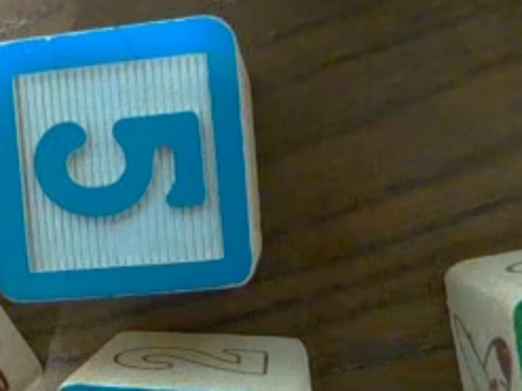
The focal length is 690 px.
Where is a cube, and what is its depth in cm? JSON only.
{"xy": [117, 104], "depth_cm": 7.6}
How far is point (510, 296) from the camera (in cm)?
7.4
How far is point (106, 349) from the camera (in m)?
0.094
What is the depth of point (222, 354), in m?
0.093
